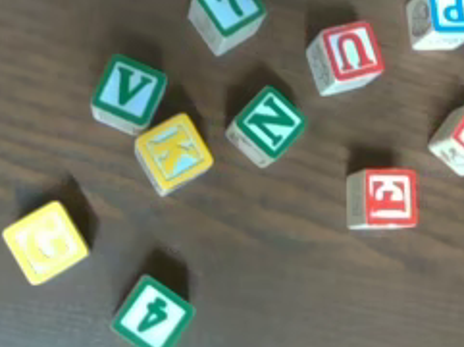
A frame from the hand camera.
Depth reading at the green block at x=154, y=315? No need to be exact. That's 301mm.
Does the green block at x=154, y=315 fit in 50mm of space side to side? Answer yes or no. Yes.
